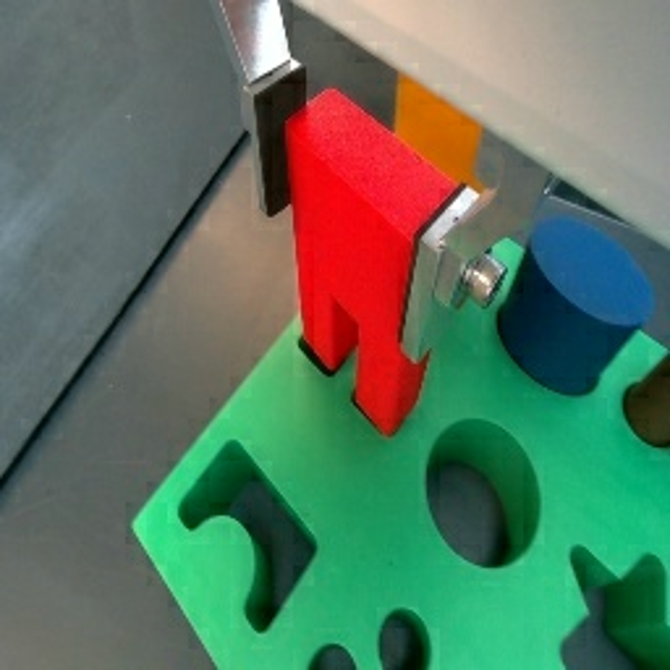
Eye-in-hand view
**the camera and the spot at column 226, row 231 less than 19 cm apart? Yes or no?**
no

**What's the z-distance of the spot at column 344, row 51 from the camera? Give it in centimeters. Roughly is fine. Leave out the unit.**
36

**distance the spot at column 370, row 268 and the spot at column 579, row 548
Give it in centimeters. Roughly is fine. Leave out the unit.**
14

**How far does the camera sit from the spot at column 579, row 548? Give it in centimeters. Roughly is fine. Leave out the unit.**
18

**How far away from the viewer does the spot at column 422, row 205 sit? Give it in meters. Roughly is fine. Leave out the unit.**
0.13

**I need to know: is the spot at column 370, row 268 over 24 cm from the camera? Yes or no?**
no

